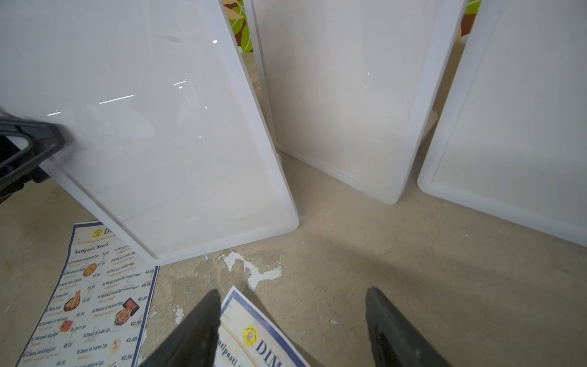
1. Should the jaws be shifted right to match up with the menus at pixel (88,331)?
No.
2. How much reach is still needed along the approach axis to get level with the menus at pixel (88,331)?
0.057m.
